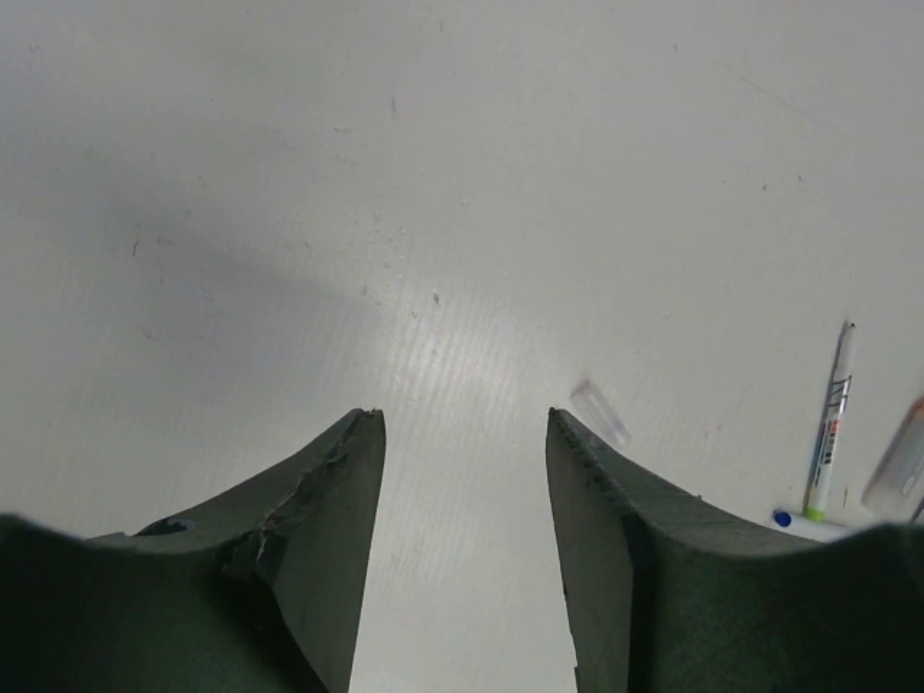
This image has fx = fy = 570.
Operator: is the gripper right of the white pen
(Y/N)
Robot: N
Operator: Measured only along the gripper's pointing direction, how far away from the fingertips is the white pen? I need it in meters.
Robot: 0.12m
